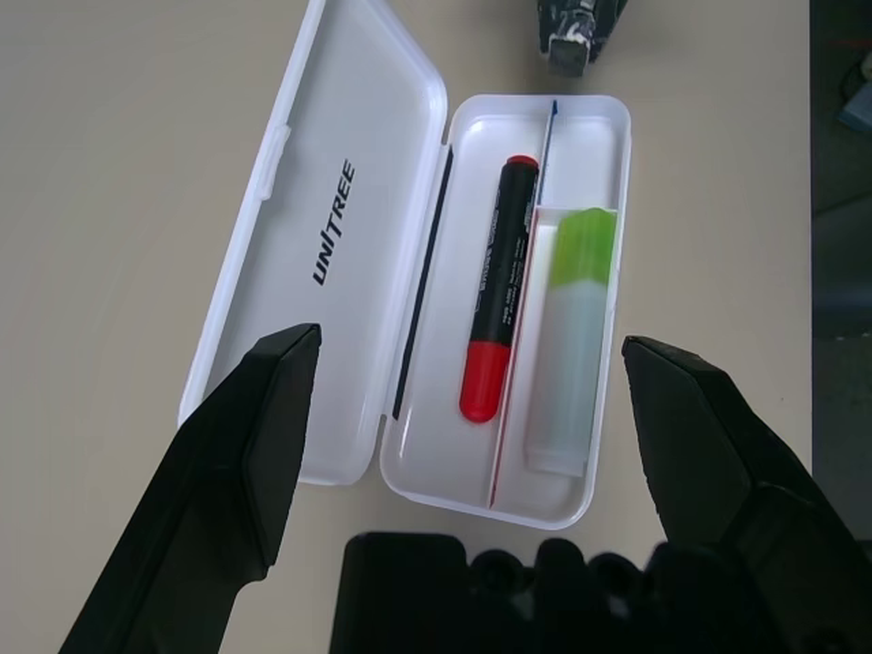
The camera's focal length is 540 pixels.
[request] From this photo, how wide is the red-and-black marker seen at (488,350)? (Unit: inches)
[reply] Probably around 0.7 inches.
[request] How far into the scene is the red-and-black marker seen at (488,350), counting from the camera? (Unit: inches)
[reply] Close to 8.8 inches.
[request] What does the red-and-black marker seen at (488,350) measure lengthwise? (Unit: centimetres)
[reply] I'd guess 12.5 centimetres.
